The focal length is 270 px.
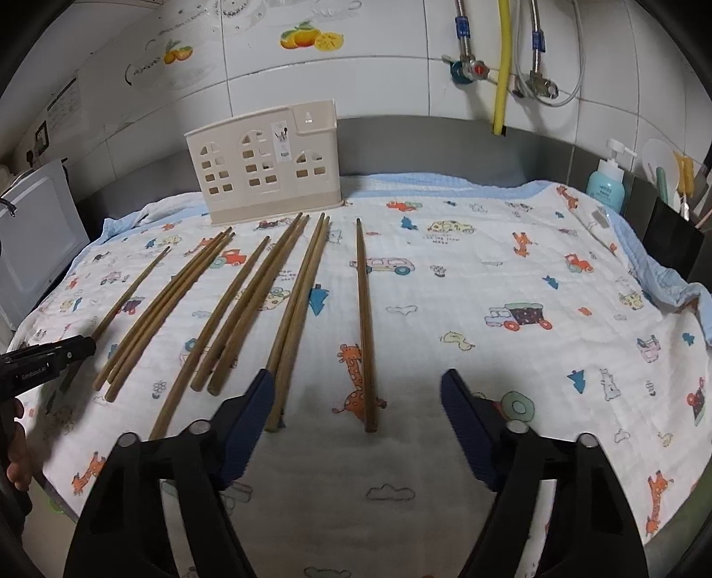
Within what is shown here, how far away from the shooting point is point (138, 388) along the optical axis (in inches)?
5.94

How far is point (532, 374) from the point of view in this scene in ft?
0.47

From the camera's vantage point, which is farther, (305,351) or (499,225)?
(499,225)

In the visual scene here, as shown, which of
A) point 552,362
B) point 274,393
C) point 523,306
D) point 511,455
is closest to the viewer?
point 511,455

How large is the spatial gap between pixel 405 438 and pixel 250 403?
0.268 ft

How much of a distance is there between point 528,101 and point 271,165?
45.7 cm

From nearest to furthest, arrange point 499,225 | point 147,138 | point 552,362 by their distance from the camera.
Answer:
point 552,362 < point 499,225 < point 147,138

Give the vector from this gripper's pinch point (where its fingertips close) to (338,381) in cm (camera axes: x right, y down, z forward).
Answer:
(-1.1, 0.9, 2.6)

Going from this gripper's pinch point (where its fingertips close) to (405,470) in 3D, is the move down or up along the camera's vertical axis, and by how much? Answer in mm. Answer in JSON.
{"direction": "down", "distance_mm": 45}

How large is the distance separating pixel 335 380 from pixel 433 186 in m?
0.36

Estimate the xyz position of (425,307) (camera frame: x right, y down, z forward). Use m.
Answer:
(0.051, 0.004, 0.196)

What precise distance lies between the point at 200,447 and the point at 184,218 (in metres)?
0.45

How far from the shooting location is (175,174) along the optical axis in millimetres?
386

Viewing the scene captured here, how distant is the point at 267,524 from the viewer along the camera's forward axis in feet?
0.31

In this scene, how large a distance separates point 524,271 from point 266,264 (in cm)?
24.2

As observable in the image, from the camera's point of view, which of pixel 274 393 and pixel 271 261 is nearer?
pixel 274 393

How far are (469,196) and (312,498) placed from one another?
40.7cm

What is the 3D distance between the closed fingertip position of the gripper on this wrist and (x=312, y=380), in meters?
0.04

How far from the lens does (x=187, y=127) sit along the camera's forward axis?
35.3cm

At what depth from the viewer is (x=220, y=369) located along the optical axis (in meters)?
0.16

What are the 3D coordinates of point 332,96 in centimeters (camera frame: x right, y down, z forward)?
(-3.6, -32.9, 34.5)

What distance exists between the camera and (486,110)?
34.6 centimetres

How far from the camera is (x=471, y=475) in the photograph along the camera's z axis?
0.348 feet

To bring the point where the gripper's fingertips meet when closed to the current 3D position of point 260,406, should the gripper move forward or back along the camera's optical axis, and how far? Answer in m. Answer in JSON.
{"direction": "back", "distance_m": 0.036}

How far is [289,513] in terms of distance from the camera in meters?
0.10

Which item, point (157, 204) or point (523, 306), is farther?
point (157, 204)

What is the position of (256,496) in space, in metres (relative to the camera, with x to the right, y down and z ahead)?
(-0.049, 0.096, 0.105)
